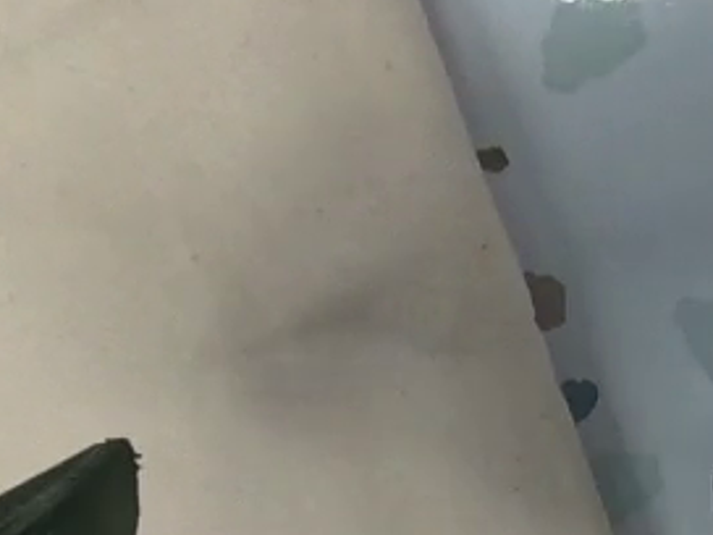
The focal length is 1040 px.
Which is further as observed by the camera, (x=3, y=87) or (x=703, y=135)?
(x=3, y=87)

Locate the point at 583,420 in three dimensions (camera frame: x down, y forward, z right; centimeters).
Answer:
(2.3, 15.5, 3.5)

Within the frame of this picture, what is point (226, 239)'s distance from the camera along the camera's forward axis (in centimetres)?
16.4

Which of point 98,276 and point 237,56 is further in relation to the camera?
point 98,276

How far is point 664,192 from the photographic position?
14.0 centimetres

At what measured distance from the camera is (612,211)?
14.3 centimetres

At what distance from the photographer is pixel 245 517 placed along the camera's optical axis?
0.181m

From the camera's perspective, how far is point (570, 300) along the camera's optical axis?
0.490ft

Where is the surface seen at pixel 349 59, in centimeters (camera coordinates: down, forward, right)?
(-2.9, 14.8, -0.1)

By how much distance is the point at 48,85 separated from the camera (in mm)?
168

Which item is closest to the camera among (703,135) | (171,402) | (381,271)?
(703,135)

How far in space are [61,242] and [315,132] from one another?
0.051 meters

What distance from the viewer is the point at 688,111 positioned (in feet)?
0.445

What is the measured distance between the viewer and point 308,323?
16.4 centimetres

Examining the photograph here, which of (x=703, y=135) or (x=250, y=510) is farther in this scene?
(x=250, y=510)

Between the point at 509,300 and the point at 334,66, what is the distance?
0.042 meters

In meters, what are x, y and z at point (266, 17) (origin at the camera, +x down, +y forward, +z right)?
(-0.035, 0.151, -0.013)

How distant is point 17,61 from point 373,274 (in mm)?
66

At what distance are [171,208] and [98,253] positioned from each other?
1.7cm

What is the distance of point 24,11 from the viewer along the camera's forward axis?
0.542 ft

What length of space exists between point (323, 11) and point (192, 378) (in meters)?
0.065

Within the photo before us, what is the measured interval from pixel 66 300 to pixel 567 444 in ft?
0.286

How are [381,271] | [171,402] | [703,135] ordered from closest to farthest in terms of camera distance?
[703,135], [381,271], [171,402]
